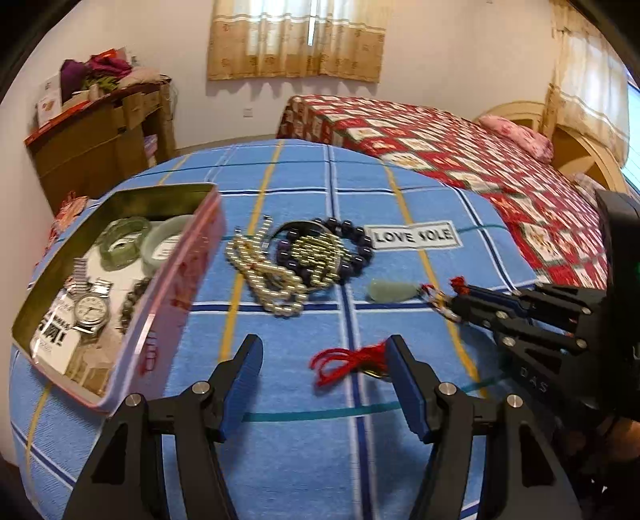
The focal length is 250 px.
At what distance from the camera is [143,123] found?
1.117 metres

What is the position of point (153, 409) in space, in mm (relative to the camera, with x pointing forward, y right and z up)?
(60, -58, -46)

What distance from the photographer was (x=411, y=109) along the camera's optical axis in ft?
3.739

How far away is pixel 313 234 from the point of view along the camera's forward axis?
0.694 ft

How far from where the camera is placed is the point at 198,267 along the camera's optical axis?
169mm

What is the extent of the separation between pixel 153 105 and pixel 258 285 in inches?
68.95

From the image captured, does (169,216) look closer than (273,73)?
Yes

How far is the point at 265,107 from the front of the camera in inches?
69.05

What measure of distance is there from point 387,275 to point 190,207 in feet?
0.641

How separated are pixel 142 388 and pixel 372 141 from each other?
0.584 m

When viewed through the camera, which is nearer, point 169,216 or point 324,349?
point 324,349

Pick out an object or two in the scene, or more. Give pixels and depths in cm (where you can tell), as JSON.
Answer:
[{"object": "red knotted cord charm", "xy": [352, 360]}, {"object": "watch", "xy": [91, 310]}, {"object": "open pink tin", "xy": [180, 280], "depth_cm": 14.3}]

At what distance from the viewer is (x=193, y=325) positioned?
5.99 inches

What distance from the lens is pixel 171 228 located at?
0.678 ft

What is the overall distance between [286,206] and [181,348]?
0.175 meters

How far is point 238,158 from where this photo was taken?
1.067ft

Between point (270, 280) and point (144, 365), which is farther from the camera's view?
point (270, 280)

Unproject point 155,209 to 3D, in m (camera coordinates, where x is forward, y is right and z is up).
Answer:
(0.211, -0.178, 0.071)
